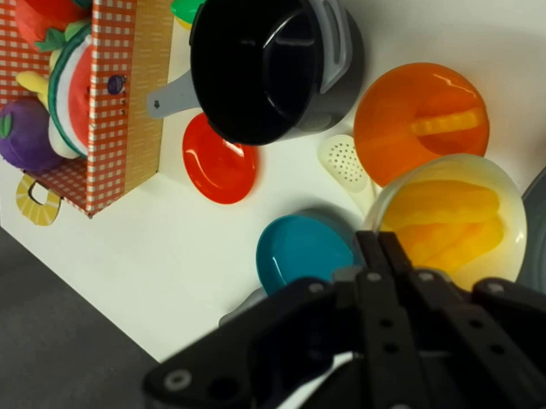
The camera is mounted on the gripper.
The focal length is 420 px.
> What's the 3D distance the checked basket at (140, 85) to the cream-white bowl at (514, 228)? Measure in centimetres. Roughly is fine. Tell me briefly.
36 centimeters
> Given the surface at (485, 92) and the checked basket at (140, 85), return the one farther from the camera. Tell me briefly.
The more distant is the checked basket at (140, 85).
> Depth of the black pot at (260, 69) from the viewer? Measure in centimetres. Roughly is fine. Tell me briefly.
Its depth is about 36 centimeters.
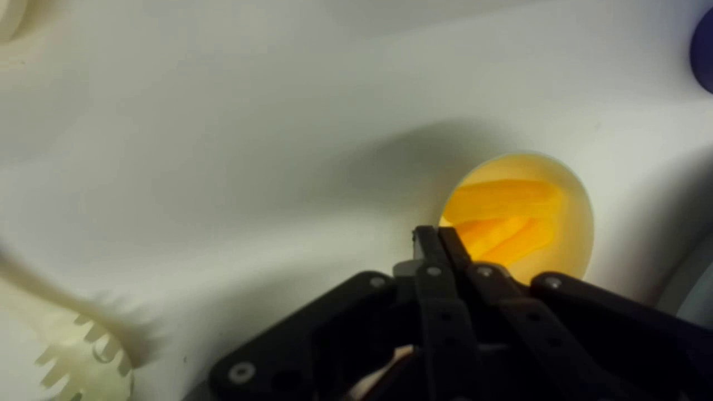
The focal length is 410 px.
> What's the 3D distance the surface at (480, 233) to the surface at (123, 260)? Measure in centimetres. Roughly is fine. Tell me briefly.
18 centimeters
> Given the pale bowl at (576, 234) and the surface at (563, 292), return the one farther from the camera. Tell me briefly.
The more distant is the pale bowl at (576, 234).
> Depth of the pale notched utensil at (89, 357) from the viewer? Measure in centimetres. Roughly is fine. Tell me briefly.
Its depth is about 20 centimeters.
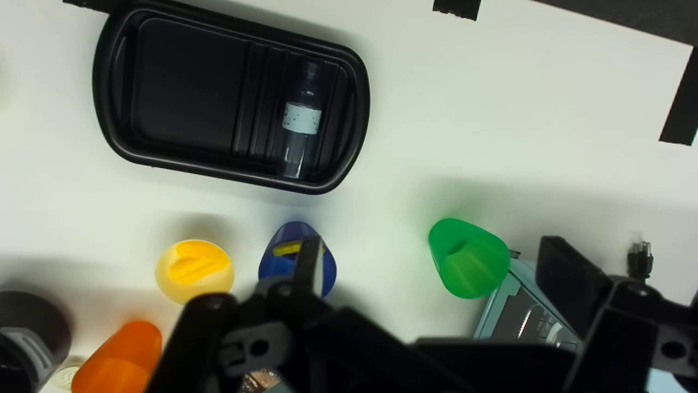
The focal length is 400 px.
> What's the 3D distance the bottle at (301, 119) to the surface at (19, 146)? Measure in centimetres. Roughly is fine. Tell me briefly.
28 centimeters
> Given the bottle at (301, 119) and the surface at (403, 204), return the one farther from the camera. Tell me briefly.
The more distant is the surface at (403, 204).
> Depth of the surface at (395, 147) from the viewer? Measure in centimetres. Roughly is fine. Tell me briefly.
Its depth is about 45 centimeters.
